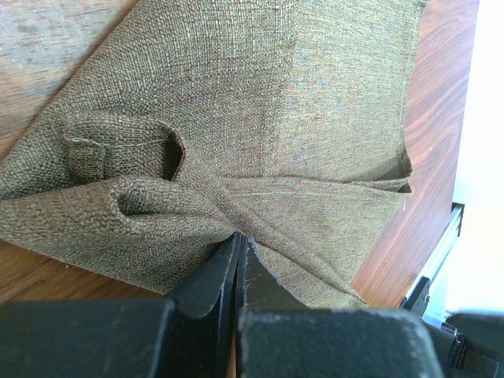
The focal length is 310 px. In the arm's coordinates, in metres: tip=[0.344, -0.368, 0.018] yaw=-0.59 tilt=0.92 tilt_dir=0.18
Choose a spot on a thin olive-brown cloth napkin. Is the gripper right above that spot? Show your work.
Thin olive-brown cloth napkin: at (219, 117)
Where the gripper would land: (230, 237)
Error right in the image ≈ -0.006 m
Error up in the image ≈ 0.058 m
Image right, in the arm's axes = (cos(yaw), sin(yaw)) = (cos(-0.59), sin(-0.59)) = (0.831, -0.556)
Image up, in the arm's axes = (-sin(yaw), cos(yaw)) = (0.556, 0.831)
Move = error right · image right + error up · image up = -0.006 · (0.831, -0.556) + 0.058 · (0.556, 0.831) = (0.027, 0.052) m
Goal = tip + move = (0.344, -0.368) + (0.027, 0.052) = (0.371, -0.316) m
Length of the move = √(0.027² + 0.052²) = 0.059 m
Lined up (within 0.02 m)? 0.059 ≥ 0.02, so no
